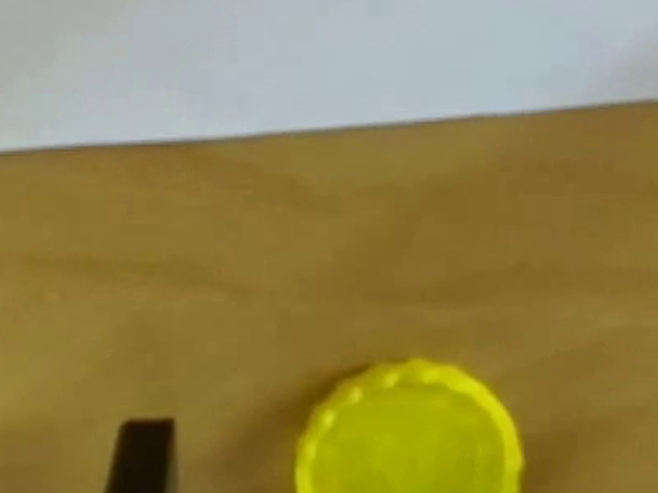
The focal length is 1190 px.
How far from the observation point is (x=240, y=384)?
0.539ft

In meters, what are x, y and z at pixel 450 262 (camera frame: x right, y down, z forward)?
(0.016, 0.002, 0.163)

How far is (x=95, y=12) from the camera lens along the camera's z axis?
14.6cm

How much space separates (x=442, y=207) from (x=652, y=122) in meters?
0.029

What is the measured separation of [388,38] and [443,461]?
0.193ft

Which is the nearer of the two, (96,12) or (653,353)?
(96,12)

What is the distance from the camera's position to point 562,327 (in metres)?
0.168

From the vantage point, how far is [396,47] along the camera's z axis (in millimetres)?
153

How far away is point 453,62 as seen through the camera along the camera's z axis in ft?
0.506

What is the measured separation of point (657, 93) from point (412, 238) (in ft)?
0.119

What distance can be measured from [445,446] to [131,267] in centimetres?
5.0

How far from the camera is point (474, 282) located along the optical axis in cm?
16.4

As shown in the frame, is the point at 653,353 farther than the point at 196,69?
Yes

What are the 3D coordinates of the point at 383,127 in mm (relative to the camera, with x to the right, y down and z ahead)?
(7, -15, 156)

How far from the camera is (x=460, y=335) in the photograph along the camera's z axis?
0.166m

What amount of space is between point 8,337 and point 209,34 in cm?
4.8

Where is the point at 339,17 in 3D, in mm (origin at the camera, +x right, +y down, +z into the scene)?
(1, -28, 150)

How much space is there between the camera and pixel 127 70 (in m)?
0.149

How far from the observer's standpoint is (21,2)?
145 millimetres

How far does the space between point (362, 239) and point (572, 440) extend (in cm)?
4.4
